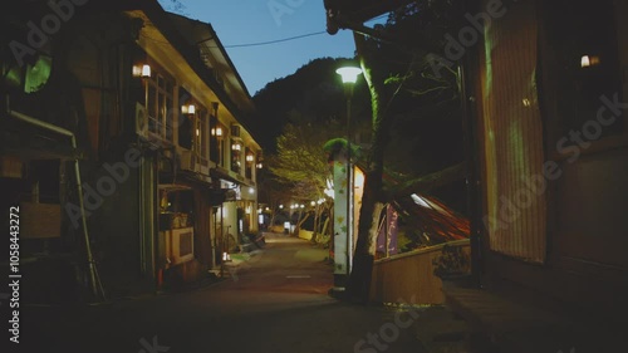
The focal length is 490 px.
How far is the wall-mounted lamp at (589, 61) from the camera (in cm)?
530.3
